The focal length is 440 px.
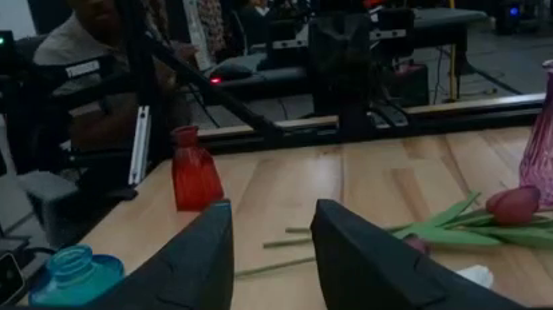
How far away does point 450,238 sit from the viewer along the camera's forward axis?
0.426m

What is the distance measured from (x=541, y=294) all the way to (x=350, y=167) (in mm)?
323

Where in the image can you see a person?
[93,28]

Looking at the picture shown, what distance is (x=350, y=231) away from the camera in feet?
0.284

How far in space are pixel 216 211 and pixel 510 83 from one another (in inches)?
177.19

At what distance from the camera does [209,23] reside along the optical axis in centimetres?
616.0

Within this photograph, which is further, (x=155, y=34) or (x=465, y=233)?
(x=155, y=34)

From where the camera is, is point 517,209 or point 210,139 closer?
point 517,209

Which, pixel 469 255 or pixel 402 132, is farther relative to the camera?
pixel 402 132

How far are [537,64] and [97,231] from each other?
486.7cm

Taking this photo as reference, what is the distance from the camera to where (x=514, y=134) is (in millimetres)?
684

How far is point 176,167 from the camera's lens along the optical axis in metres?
0.575

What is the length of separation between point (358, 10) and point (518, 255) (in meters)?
0.356

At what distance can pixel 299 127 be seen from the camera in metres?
0.819

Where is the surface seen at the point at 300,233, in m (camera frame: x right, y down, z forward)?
(0.026, 0.087, 0.493)

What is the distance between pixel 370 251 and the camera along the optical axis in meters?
0.078

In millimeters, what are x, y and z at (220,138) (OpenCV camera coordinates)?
(-110, -32, 832)

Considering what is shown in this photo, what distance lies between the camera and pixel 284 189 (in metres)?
0.609
